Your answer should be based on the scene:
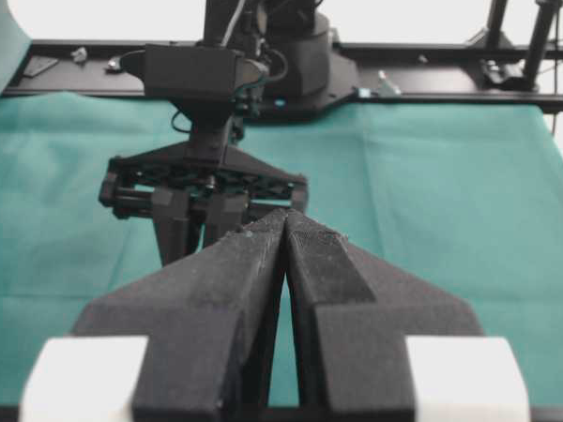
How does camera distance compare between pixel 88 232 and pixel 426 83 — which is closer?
pixel 88 232

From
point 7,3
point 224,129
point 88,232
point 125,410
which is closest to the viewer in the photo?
point 125,410

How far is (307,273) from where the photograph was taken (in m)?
0.078

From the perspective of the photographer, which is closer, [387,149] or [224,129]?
[224,129]

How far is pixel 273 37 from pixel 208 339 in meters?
0.666

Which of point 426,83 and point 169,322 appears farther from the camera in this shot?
point 426,83

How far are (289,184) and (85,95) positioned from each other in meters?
0.469

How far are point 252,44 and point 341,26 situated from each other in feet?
1.680

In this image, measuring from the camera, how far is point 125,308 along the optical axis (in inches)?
2.39

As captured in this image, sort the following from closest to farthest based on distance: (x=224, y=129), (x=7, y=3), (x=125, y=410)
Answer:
1. (x=125, y=410)
2. (x=224, y=129)
3. (x=7, y=3)

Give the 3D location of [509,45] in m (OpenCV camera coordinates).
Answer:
(0.323, -0.236, 0.846)

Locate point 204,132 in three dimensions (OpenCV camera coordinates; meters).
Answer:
(-0.049, -0.050, 0.378)

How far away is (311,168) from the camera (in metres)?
0.643

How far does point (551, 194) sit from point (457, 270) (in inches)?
6.47

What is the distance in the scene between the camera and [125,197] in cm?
38.5

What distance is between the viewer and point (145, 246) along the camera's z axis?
1.793ft

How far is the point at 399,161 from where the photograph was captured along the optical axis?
2.143 ft

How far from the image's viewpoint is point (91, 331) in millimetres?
58

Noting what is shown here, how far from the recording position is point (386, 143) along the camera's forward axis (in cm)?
68.2

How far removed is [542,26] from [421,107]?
0.596ft

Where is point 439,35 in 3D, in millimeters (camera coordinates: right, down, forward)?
(245, -272, 921)

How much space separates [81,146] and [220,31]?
0.298 metres

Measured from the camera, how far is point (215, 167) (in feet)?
1.222
